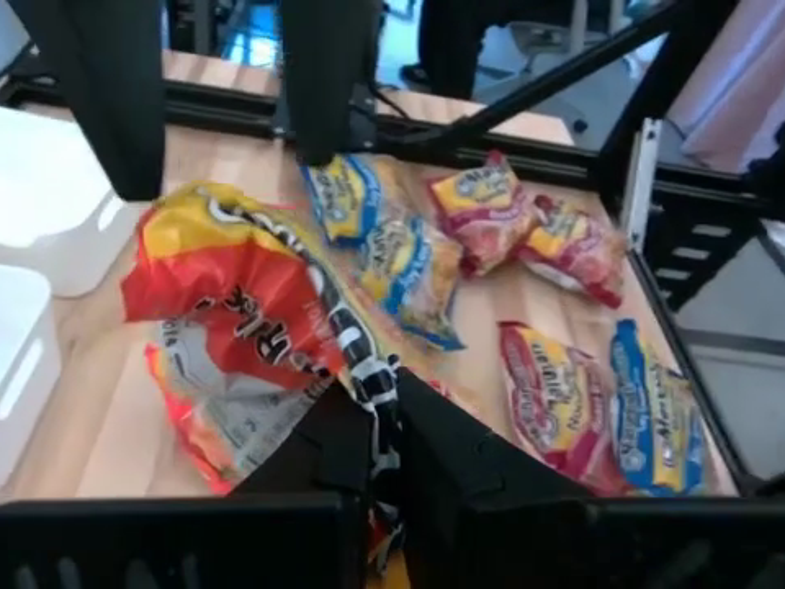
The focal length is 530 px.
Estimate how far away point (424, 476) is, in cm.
7.2
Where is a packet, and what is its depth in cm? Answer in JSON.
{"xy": [574, 247], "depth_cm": 53.1}
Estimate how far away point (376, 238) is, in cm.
46.7
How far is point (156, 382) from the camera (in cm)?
40.4
